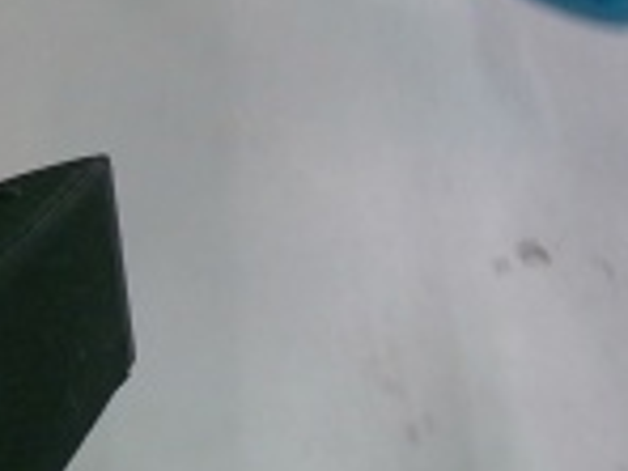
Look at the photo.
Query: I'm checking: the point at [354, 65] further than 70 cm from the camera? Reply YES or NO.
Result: NO
